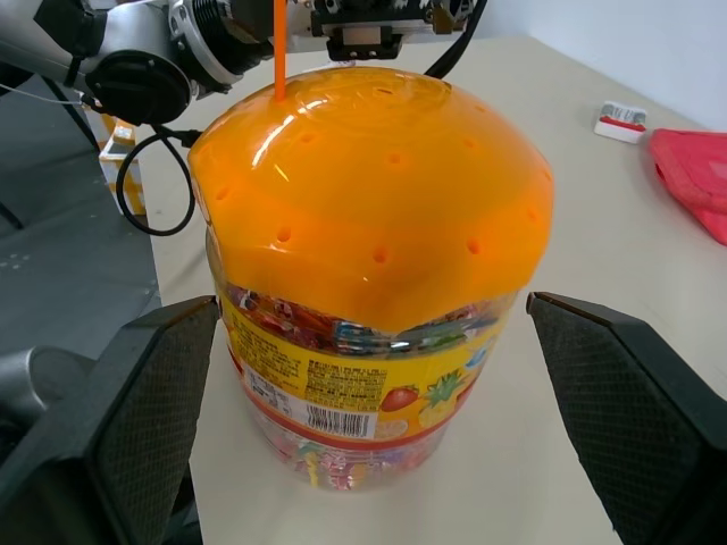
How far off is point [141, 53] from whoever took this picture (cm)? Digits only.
27.7

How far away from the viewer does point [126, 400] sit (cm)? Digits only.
6.1

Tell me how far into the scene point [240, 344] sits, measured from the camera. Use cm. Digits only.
18.5

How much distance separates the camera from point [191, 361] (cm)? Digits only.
8.4

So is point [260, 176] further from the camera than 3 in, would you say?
Yes.

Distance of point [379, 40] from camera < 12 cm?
No.

